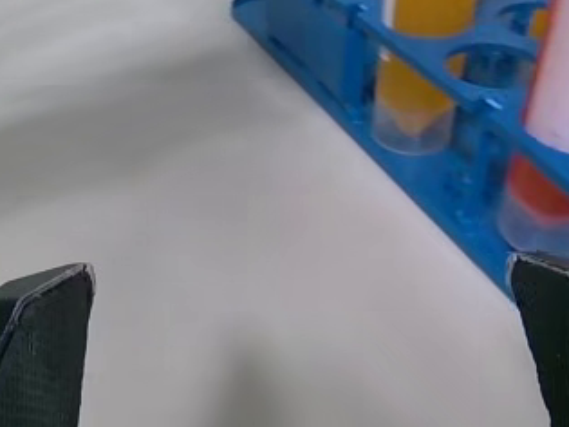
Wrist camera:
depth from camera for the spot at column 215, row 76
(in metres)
around 0.296 metres
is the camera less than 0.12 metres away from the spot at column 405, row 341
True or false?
false
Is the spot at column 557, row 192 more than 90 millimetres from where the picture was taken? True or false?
true
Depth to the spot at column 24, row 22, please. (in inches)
around 13.2 inches
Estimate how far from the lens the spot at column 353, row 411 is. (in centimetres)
around 16.4 centimetres
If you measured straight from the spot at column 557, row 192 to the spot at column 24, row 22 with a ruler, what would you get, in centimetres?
around 25.7 centimetres
